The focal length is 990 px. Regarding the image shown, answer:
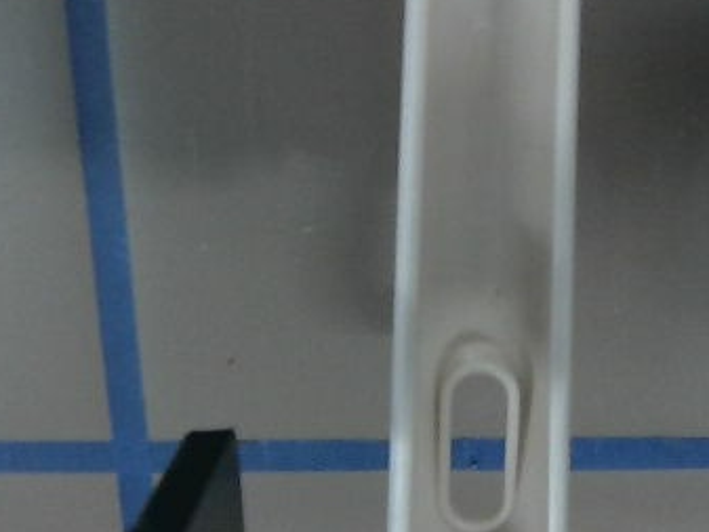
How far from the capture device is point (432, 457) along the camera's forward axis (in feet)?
0.607

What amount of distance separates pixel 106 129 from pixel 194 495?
14.7cm

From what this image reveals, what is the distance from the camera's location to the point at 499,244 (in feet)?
0.629

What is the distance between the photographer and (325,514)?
28.2 cm

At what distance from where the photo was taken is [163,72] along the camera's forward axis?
246 millimetres

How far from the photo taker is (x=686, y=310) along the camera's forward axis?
250 mm

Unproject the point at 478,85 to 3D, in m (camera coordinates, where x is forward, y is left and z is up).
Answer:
(0.187, -0.024, 0.035)

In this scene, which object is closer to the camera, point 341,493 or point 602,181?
point 602,181

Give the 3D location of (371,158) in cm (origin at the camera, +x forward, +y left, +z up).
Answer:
(24.7, -0.4, 2.7)

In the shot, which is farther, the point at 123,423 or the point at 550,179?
the point at 123,423

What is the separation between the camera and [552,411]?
18.3 cm

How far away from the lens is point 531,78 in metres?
0.186

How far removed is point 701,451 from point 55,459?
0.581ft

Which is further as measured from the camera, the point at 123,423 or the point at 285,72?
the point at 123,423

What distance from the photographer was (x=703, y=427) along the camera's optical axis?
0.261 metres

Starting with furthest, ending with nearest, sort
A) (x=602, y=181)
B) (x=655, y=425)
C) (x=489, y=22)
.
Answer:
1. (x=655, y=425)
2. (x=602, y=181)
3. (x=489, y=22)

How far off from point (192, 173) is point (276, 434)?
0.075 metres

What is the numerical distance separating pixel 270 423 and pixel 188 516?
0.153 m

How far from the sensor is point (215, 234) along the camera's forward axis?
0.848 ft

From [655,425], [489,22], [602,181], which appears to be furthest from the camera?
[655,425]

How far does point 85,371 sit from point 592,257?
13.8 cm

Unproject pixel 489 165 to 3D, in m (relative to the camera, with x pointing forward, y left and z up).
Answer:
(0.190, -0.026, 0.020)
